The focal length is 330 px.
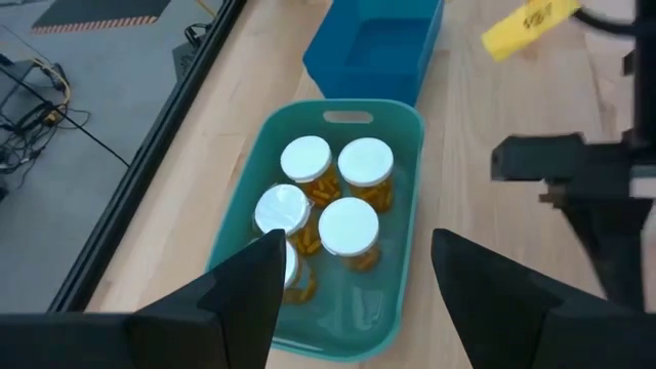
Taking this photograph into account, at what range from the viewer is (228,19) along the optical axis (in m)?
0.541

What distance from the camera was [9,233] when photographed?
5.632ft

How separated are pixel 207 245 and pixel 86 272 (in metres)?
0.132

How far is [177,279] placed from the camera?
13.30 inches

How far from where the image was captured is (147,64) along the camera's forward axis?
86.02 inches

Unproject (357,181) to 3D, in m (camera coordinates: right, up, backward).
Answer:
(0.021, 0.004, -0.261)

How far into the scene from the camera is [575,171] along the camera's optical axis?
15.0cm

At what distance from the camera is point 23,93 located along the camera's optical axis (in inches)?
91.84

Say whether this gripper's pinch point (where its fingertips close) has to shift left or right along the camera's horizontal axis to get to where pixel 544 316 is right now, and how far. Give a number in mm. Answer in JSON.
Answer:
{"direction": "right", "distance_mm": 28}

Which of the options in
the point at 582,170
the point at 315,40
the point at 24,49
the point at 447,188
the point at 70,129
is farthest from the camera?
the point at 24,49

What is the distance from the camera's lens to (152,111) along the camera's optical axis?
1.924 m

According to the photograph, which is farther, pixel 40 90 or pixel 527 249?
pixel 40 90

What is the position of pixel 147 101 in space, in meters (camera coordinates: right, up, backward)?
(-1.105, 0.515, -1.983)

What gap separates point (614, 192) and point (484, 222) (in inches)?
5.81

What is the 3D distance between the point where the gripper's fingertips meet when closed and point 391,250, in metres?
0.195

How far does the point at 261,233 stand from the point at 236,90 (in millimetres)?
263

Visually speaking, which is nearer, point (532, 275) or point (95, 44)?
point (532, 275)

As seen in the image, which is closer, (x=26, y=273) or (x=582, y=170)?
(x=582, y=170)

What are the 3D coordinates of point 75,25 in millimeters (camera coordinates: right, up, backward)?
(-2149, 1367, -2761)

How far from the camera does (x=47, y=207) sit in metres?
1.745

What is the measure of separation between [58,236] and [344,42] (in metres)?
1.857

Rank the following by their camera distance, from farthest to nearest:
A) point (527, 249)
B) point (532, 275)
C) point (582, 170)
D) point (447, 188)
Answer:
point (447, 188) > point (527, 249) > point (582, 170) > point (532, 275)

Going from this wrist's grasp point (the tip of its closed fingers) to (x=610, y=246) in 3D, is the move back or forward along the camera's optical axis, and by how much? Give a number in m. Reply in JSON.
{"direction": "forward", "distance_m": 0.045}

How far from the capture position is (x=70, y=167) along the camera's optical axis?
6.100 ft

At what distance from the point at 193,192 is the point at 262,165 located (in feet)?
0.457

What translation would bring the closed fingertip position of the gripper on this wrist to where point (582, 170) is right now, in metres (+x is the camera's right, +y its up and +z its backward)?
(0.105, 0.027, -0.041)

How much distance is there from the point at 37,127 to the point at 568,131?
2.803 m
